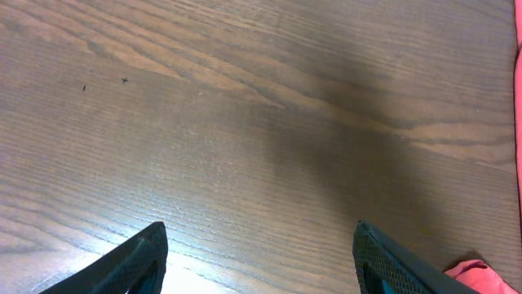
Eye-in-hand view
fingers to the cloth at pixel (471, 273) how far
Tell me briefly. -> Roughly 268 mm.
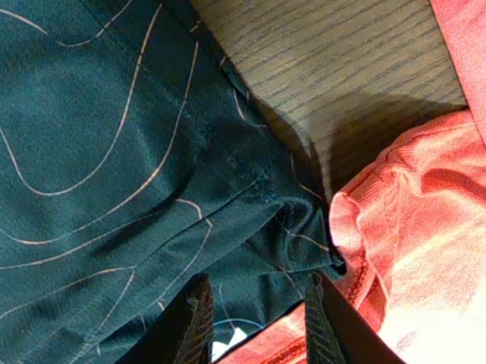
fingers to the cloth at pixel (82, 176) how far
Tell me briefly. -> Roughly 89 mm.
